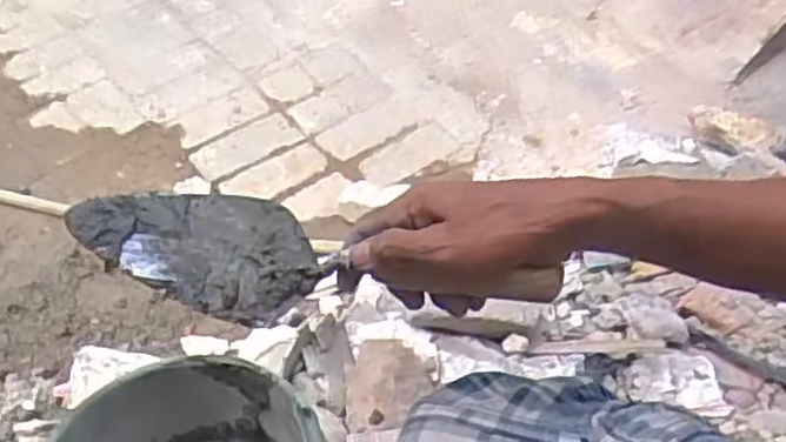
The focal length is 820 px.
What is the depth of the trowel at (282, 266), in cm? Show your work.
Endpoints: (94, 198), (550, 301)
Actual size ≈ 31.2 cm
Size in pixels = √((550 − 94)² + (301 − 198)²) = 467 px
Distance from the camera = focal length × actual size / size in pixels = 820 × 31.2 / 467 = 54.8 cm
